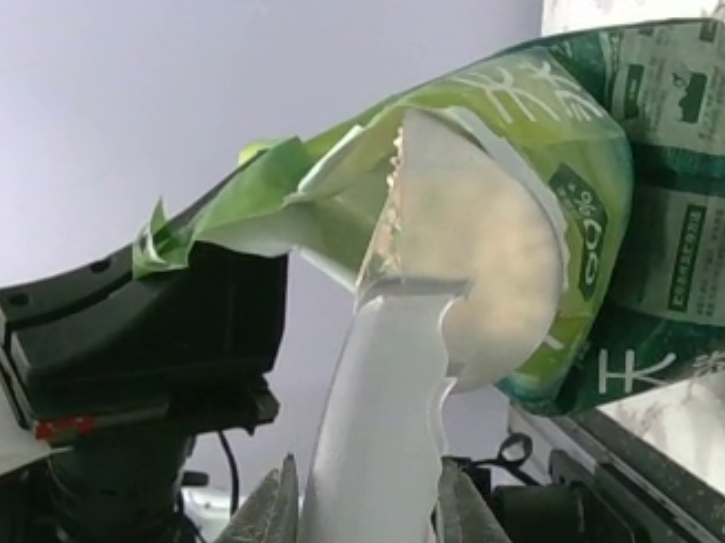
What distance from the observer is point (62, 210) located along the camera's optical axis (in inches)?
32.29

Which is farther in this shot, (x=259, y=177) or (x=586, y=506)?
(x=586, y=506)

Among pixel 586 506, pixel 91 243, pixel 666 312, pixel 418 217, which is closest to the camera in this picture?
pixel 418 217

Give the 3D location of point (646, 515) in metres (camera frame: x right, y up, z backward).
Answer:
(0.161, -0.138, -0.471)

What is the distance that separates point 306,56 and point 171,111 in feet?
0.43

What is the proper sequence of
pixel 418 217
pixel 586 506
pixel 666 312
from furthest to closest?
1. pixel 586 506
2. pixel 666 312
3. pixel 418 217

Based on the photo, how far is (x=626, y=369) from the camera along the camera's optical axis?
338mm

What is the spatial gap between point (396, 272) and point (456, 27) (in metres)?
0.68

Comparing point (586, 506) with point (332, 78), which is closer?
point (586, 506)

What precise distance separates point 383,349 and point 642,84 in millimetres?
192

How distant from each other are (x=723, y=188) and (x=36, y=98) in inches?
26.65

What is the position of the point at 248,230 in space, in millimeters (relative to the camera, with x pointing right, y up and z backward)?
(-39, 13, -304)

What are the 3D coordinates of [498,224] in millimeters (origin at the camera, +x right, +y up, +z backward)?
(32, 11, -207)

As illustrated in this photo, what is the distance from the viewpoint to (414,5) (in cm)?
82.5

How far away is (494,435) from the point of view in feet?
2.83

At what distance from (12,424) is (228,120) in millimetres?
543

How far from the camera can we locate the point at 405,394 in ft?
0.49

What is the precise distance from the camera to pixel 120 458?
0.34 meters

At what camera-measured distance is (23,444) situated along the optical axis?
311 mm

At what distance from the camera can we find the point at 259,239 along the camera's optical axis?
30.8 centimetres

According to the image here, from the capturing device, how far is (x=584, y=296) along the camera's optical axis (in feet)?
0.97

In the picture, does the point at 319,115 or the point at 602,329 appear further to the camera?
the point at 319,115
